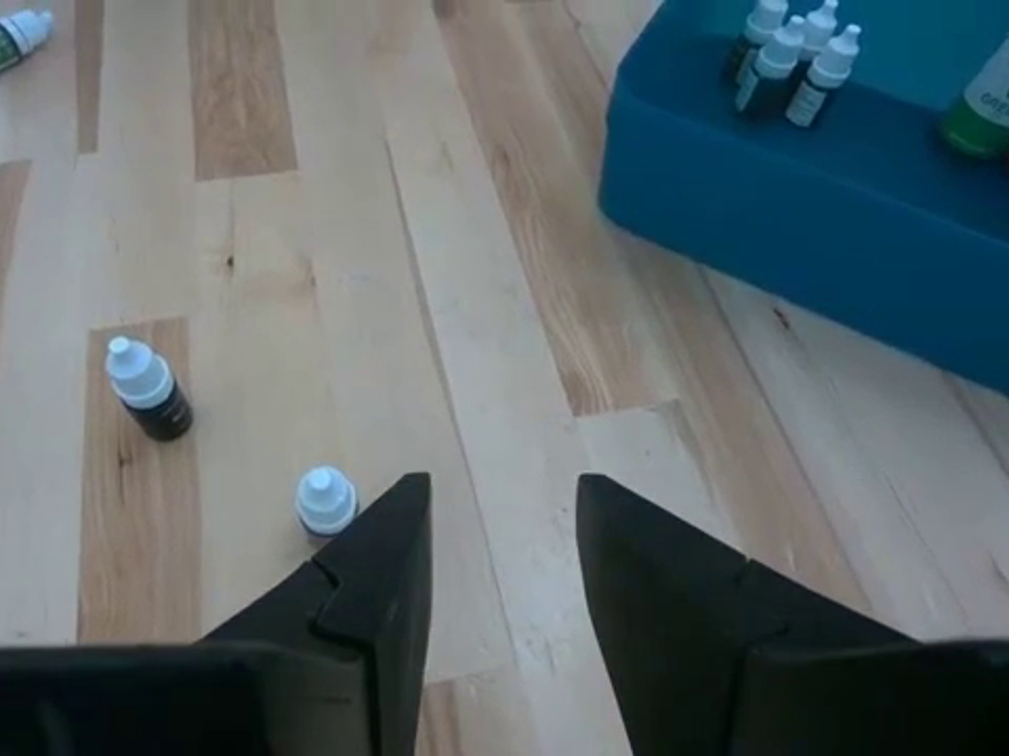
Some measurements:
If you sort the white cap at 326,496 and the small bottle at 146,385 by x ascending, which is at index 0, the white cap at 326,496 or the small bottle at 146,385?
the small bottle
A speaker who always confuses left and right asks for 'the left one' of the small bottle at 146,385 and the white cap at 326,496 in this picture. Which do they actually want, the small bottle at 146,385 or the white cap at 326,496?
the white cap
